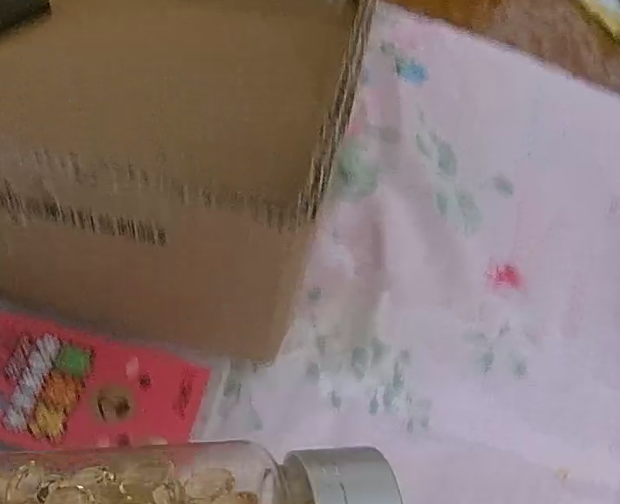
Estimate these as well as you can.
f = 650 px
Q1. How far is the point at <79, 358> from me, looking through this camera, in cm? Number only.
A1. 19.8

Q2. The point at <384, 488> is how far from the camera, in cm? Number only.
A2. 11.6

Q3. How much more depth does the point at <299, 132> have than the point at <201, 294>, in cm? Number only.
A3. 9.0

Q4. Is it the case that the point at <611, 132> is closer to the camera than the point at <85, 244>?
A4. no

